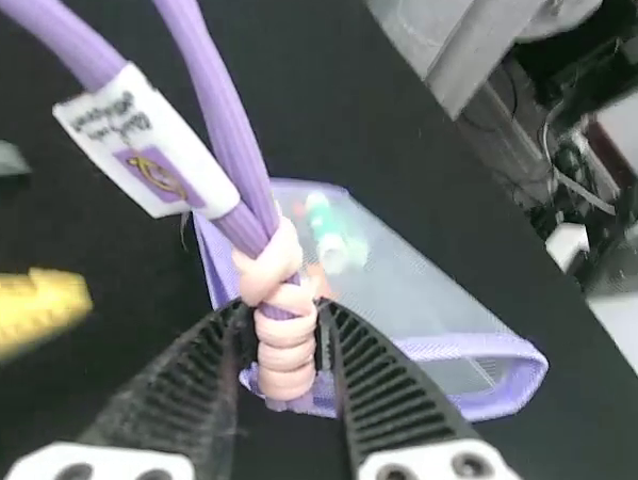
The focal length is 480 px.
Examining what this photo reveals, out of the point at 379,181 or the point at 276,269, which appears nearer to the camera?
the point at 276,269

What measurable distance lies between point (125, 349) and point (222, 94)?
0.756 ft

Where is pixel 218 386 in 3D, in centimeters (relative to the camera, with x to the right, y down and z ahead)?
(-2.0, 2.9, 9.7)

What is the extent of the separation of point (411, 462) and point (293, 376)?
0.050 meters

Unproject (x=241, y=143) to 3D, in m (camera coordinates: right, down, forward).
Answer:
(-0.017, -0.020, 0.102)

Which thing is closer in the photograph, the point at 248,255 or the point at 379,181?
the point at 248,255

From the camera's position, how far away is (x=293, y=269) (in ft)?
0.382

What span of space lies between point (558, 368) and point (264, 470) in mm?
257

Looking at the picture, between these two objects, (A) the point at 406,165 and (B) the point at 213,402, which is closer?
(B) the point at 213,402

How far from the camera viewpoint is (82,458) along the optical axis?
74 millimetres

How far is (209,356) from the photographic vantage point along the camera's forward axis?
0.103m

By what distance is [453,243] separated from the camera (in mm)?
398

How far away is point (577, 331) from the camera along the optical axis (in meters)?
0.421

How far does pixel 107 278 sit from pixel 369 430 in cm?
25.1

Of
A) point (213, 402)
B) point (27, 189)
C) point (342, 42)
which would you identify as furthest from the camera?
point (342, 42)

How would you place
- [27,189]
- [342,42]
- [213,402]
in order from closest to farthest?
[213,402] → [27,189] → [342,42]

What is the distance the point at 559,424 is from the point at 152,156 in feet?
1.336

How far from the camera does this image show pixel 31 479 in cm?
7.0

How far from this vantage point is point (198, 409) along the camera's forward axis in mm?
91

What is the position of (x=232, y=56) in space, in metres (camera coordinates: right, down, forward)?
(-0.065, -0.139, 0.366)

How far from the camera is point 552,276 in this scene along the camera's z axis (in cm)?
42.5

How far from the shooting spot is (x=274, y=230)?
0.112m
